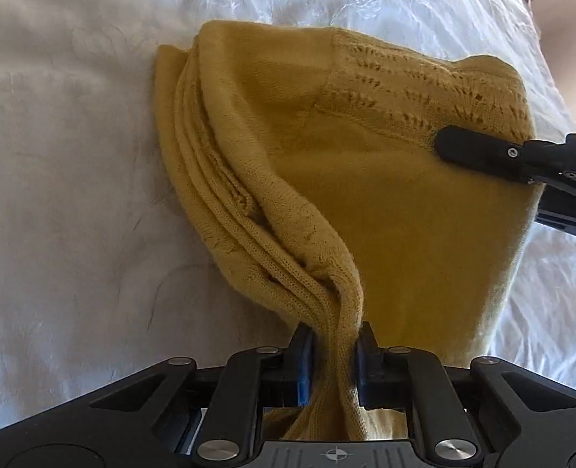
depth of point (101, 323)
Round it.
It's 6 inches away.
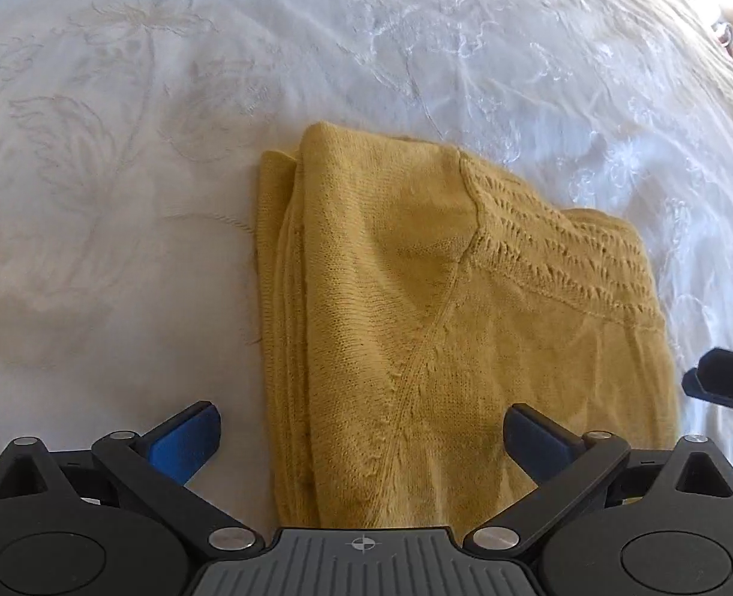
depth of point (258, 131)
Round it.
It's 7 inches away.
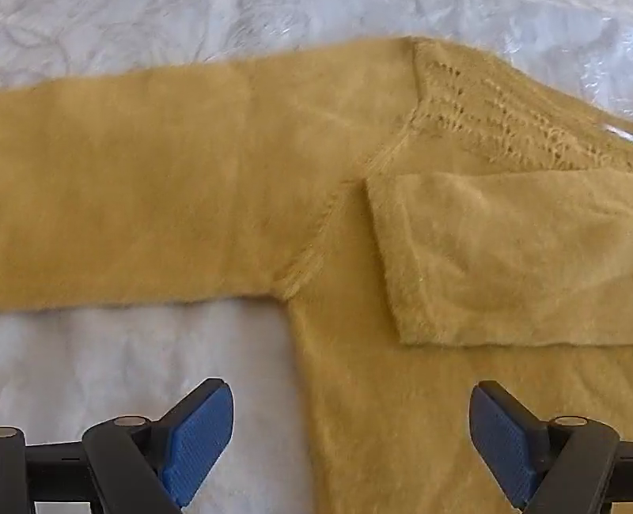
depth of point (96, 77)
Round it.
It's 11 inches away.
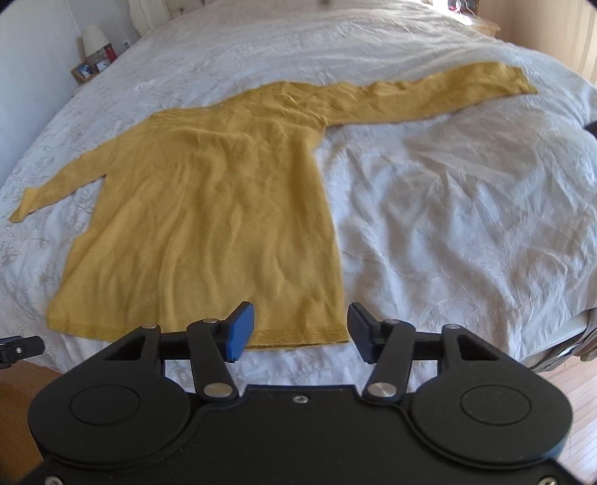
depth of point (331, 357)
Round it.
It's 8 inches away.
